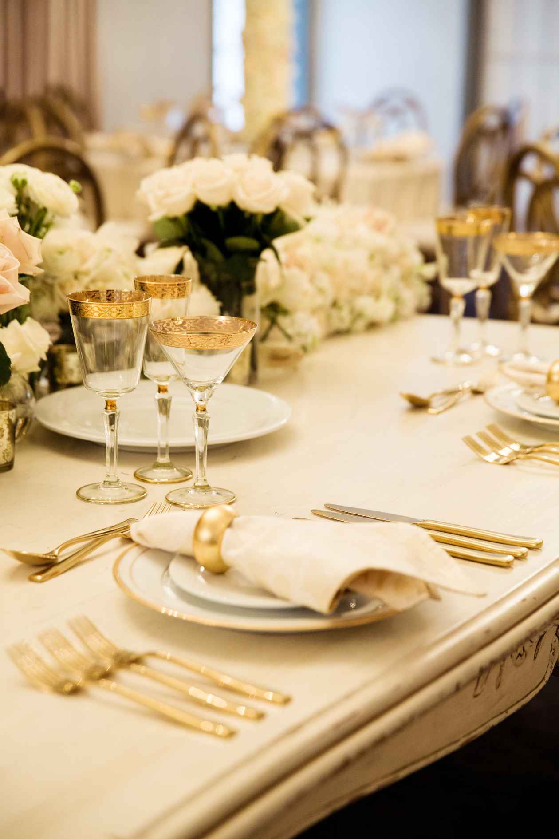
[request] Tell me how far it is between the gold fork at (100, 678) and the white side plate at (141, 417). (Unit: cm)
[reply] 71.1
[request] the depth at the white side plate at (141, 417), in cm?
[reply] 182.5
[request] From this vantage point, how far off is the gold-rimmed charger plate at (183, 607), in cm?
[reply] 121.9
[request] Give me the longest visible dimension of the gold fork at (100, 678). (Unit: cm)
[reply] 18.7
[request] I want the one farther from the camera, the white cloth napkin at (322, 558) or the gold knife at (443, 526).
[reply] gold knife
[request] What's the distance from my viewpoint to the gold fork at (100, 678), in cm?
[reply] 114.5
